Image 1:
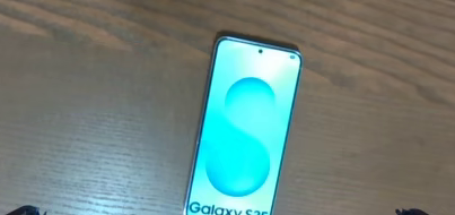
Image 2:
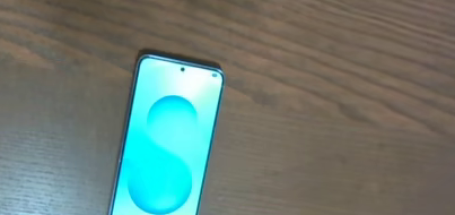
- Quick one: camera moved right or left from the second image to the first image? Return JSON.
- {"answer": "left"}
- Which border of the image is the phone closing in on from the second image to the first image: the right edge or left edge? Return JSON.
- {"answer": "right edge"}
